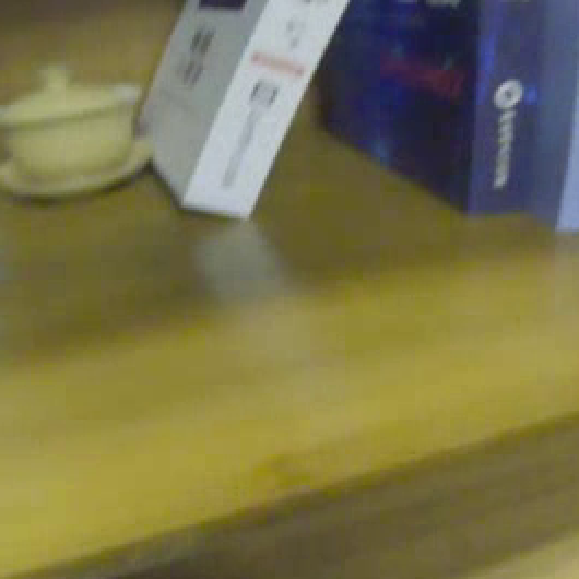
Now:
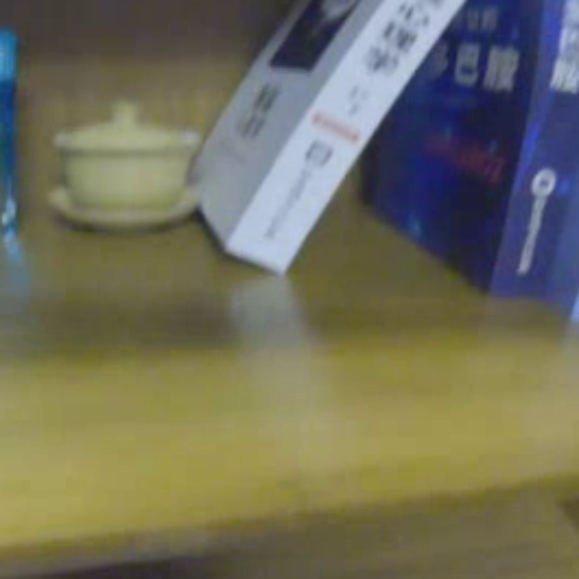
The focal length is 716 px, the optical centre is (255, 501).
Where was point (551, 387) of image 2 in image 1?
[548, 313]
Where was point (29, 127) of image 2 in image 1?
out of view
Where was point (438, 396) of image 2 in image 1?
[430, 341]
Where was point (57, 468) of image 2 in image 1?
[45, 480]
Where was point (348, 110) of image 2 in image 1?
[287, 44]
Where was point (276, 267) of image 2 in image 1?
[240, 214]
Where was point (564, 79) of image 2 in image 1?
out of view
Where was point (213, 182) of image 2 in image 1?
[161, 132]
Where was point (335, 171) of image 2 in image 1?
[285, 108]
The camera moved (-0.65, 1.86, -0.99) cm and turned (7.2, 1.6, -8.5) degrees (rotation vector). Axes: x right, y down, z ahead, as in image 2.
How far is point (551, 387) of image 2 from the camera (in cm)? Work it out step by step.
Same point in image 1: (548, 313)
Lens distortion: too large to triangulate
Estimated depth ≈ 25.3 cm
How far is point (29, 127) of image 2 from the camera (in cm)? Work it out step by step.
Same point in image 1: out of view, so can't triangulate
Estimated depth ≈ 37.9 cm
